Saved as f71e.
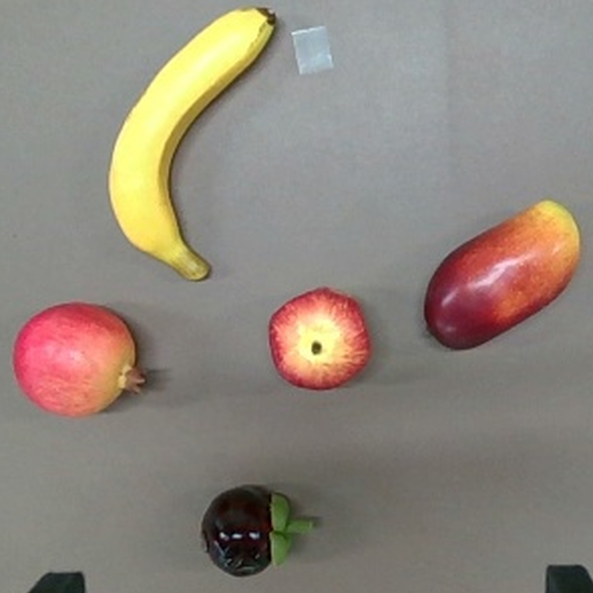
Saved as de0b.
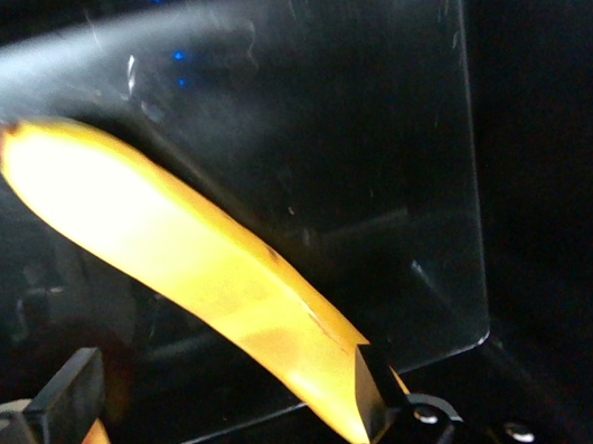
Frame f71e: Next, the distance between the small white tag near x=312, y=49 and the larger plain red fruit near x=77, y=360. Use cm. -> 26
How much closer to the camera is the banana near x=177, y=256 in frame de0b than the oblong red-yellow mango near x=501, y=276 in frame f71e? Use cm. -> 34
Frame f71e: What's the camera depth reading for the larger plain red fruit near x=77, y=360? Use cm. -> 51
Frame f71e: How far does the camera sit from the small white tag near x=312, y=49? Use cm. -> 54
